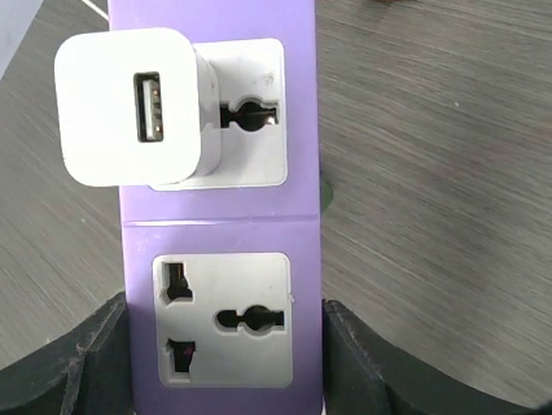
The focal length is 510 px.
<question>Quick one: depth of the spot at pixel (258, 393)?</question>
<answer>around 0.121 m</answer>
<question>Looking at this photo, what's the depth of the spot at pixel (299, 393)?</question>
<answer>around 0.121 m</answer>
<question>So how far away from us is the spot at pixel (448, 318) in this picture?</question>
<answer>around 0.291 m</answer>
